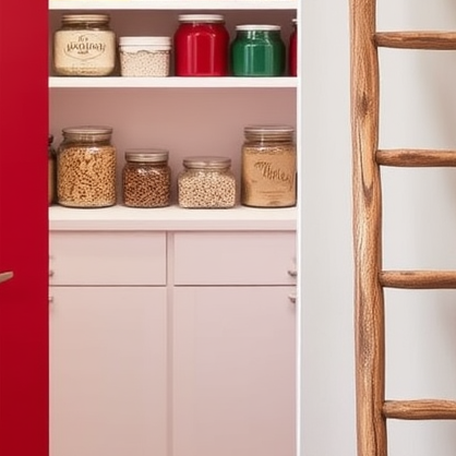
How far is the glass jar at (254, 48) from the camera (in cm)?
383.8
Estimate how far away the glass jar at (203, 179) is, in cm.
386.1
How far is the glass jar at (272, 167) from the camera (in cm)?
387.9
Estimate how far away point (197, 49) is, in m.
3.85
